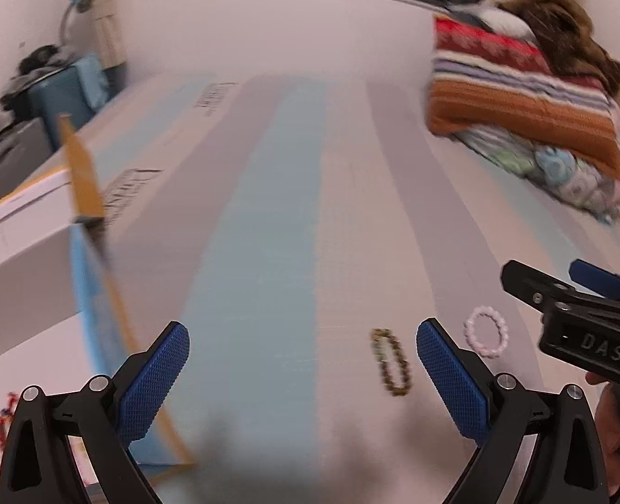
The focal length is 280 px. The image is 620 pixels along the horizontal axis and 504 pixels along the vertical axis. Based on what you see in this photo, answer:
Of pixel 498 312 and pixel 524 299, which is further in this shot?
pixel 498 312

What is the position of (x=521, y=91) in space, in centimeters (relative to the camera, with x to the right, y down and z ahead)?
(59.2, -43.9, 52.7)

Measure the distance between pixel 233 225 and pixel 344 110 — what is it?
584 millimetres

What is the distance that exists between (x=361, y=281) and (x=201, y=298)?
191mm

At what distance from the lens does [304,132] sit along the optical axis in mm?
657

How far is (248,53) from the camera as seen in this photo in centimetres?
89.8

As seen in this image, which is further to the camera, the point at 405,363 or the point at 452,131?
the point at 452,131

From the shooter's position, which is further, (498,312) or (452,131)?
(452,131)

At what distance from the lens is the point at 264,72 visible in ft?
3.144

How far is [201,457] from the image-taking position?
0.619ft

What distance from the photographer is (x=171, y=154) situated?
559 mm

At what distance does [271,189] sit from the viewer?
0.473 metres

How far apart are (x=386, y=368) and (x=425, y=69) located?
113.4 cm

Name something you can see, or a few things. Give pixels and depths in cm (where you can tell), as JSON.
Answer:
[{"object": "pale pink bracelet", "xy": [486, 333]}, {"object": "dark beaded bracelet", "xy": [391, 367]}, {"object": "open white box", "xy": [22, 277]}, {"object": "striped mattress", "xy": [267, 231], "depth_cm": 39.7}]

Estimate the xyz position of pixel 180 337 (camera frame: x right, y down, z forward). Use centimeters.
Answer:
(-5.1, 3.4, 9.9)

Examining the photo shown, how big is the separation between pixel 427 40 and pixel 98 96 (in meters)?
1.329

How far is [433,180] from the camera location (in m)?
0.551

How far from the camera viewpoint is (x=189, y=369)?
246 mm
